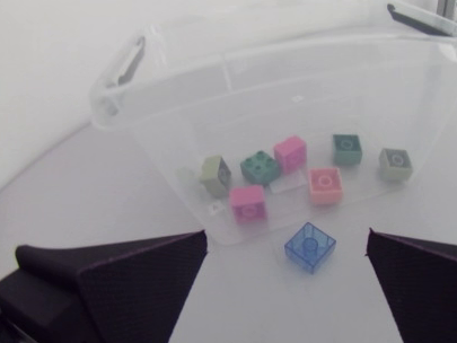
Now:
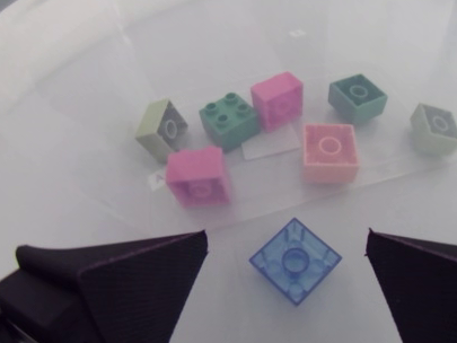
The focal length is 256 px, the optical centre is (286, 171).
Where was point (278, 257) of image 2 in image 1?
[300, 243]
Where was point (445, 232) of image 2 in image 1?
[404, 229]
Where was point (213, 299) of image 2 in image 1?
[261, 276]
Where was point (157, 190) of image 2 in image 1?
[214, 214]
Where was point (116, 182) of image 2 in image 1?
[181, 211]
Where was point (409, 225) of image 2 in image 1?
[379, 225]
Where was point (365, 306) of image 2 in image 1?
[354, 273]
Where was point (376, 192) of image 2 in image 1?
[356, 208]
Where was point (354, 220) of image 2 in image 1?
[343, 225]
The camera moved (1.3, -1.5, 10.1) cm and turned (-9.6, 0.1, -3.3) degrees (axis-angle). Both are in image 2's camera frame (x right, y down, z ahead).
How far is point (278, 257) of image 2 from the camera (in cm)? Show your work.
Match in image 1: (300, 243)
Lens distortion: small
With the camera's turn undone = (300, 243) rotated by (9.6, -0.1, 3.3) degrees = (296, 199)
Parallax in y = 199 - 257 = -58 px
Pixels from centre = 199 - 171 = 28 px
Depth = (focal length * move down - pixels from centre * move ahead) / parallax = (256 * (-1.5) - 28 * 10.1) / (-58) = (-384 - 282.8) / (-58) = -666.8 / (-58) = 11.5 cm
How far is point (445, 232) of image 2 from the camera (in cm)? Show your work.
Match in image 1: (404, 229)
Lens distortion: too large to triangulate
Estimated depth ≈ 14.0 cm
